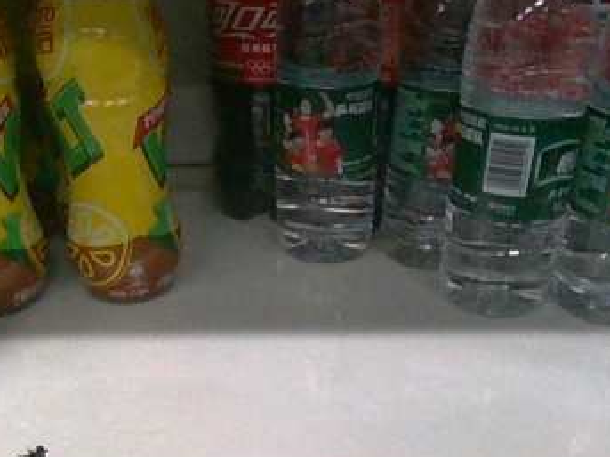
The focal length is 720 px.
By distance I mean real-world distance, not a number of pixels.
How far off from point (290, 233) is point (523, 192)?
158mm

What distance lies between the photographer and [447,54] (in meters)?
0.416

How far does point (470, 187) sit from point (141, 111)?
17.7 cm

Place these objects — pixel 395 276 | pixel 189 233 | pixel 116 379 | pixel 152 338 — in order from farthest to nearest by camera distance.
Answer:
pixel 189 233
pixel 395 276
pixel 152 338
pixel 116 379

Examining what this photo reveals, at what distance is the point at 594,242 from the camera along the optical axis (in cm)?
39.5

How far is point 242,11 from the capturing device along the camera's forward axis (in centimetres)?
47.2

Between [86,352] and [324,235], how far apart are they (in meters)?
0.171

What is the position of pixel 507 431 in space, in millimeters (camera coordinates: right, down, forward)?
(93, 93, 323)

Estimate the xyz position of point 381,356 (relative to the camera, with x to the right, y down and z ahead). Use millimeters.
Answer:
(41, 68, 378)

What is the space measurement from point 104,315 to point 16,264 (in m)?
0.056

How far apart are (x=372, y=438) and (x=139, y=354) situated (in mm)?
134

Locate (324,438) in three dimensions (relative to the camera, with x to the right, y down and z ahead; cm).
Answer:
(0.9, 9.5, 31.6)

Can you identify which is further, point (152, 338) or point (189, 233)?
point (189, 233)

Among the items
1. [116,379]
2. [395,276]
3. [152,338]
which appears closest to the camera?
[116,379]

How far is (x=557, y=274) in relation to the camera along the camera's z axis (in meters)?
0.417

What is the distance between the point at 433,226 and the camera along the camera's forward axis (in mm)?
457

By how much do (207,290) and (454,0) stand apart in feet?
0.707

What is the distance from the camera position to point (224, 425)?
12.68 inches

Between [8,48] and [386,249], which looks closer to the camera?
[8,48]

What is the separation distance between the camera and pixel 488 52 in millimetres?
367

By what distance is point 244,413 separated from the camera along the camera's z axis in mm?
331

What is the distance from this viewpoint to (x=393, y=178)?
46.5cm

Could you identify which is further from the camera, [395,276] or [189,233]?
[189,233]
